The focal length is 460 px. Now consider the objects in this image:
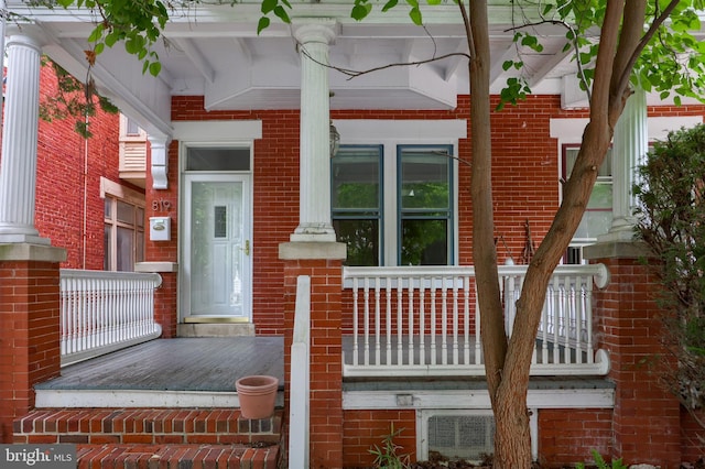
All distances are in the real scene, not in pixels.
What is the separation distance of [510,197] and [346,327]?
2.78 metres

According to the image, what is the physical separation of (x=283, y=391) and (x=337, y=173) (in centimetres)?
353

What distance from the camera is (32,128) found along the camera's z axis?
3.65 m

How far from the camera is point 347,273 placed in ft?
11.9

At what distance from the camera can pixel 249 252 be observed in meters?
6.33

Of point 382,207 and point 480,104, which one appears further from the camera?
point 382,207

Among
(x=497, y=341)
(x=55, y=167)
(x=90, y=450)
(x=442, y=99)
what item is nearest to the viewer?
(x=497, y=341)

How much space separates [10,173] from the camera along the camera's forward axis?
3529 mm

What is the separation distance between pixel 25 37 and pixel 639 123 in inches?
193

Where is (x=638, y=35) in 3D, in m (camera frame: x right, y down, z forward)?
(1.21, -0.84, 1.96)

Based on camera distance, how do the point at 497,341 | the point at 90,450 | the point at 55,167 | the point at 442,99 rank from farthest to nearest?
1. the point at 55,167
2. the point at 442,99
3. the point at 90,450
4. the point at 497,341

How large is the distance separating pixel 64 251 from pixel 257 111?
3.24 m

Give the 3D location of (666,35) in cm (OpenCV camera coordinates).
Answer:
(214, -135, 316)

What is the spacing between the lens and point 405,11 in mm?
3668

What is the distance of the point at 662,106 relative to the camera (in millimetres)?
6164

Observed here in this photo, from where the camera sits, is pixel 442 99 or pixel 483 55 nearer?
pixel 483 55

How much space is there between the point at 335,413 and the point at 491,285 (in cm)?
196

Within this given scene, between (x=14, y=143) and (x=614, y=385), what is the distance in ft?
16.3

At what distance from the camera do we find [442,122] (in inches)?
245

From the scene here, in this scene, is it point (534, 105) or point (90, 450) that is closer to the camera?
point (90, 450)

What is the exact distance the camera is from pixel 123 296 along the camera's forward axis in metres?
5.21

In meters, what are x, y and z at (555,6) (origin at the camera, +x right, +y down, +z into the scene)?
(1.47, -1.65, 3.35)

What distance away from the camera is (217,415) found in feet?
11.1
